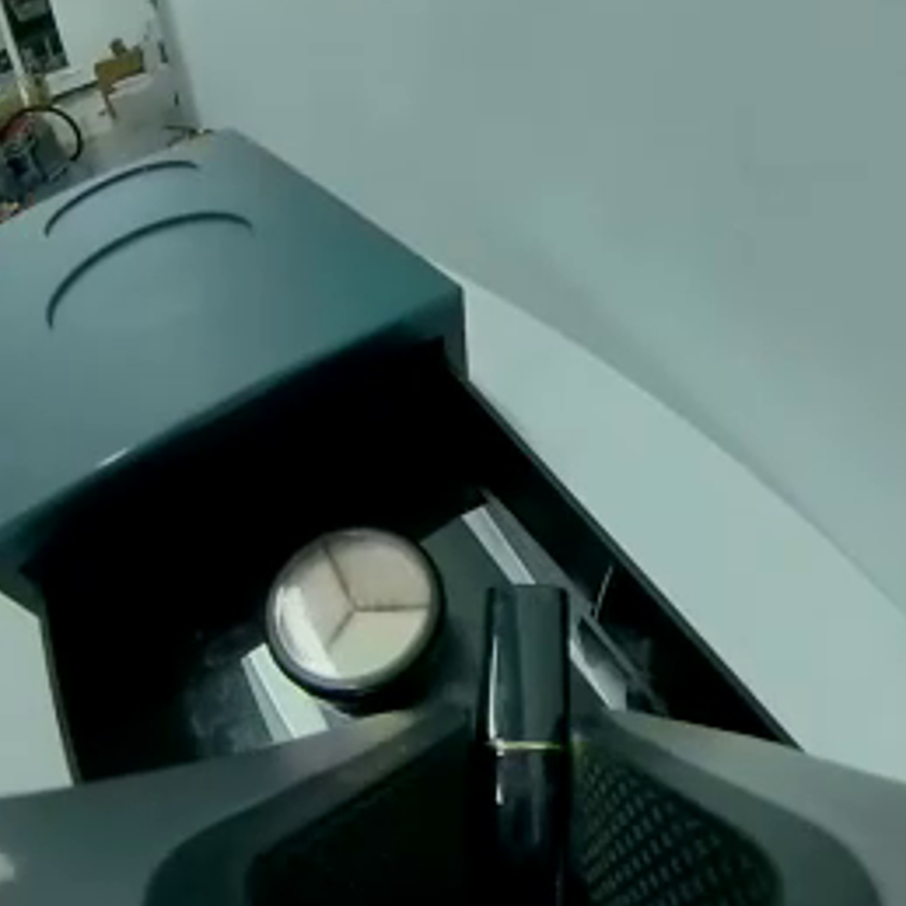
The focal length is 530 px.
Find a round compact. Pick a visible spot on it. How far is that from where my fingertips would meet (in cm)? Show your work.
Where the fingertips would meet: pixel (491, 701), depth ≈ 10.7 cm
Round compact: pixel (351, 606), depth ≈ 13.5 cm
Forward = object depth - fingertip depth = 13.5 - 10.7 = 2.8 cm
Right of the fingertips ≈ -3.9 cm
Down from the fingertips ≈ -1.2 cm
Straight-line distance = √(forward² + right² + down²) = √(2.8² + (-3.9)² + (-1.2)²) = 4.9 cm
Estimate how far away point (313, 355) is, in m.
0.132
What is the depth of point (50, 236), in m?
0.188
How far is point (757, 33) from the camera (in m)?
0.111
